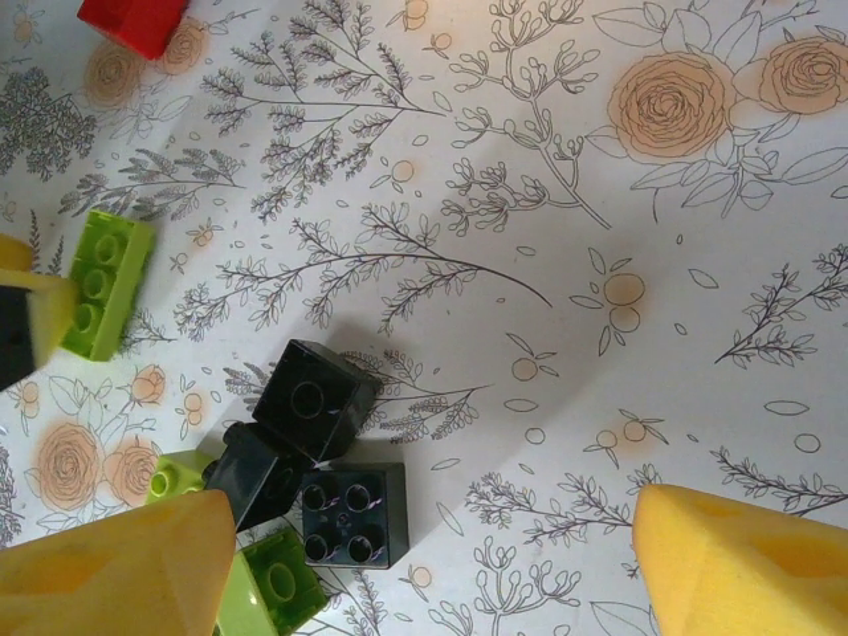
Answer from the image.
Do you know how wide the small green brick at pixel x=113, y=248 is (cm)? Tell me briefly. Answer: To grasp the small green brick at pixel x=113, y=248, the gripper must open about 3.0 cm.
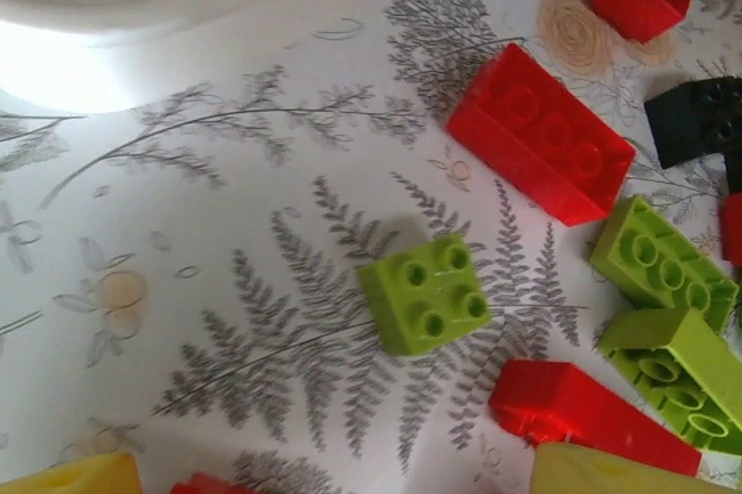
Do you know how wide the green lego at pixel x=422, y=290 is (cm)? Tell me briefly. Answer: To grasp the green lego at pixel x=422, y=290, the gripper must open about 3.6 cm.
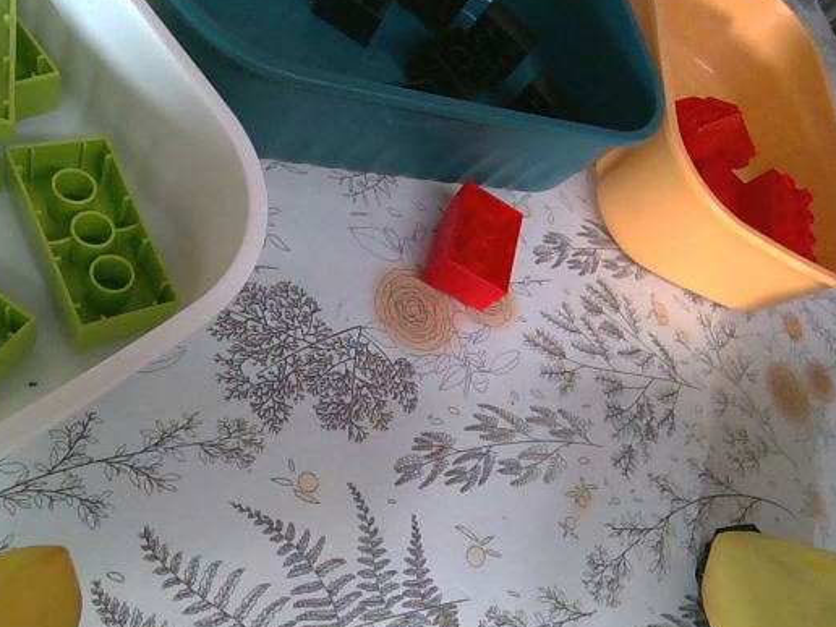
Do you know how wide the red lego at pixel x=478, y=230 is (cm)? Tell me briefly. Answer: To grasp the red lego at pixel x=478, y=230, the gripper must open about 3.7 cm.
